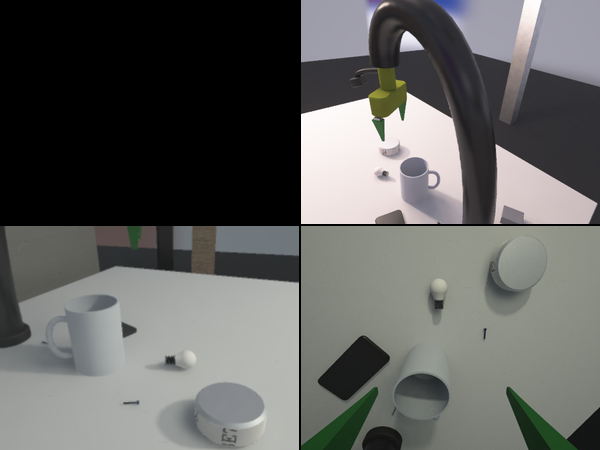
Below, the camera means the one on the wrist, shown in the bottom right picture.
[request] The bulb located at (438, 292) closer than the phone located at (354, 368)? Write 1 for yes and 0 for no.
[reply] 1
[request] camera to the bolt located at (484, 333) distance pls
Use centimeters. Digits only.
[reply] 34.4
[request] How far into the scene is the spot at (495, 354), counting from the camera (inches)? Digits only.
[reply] 14.4
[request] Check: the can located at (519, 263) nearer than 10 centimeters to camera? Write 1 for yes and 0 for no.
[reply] 0
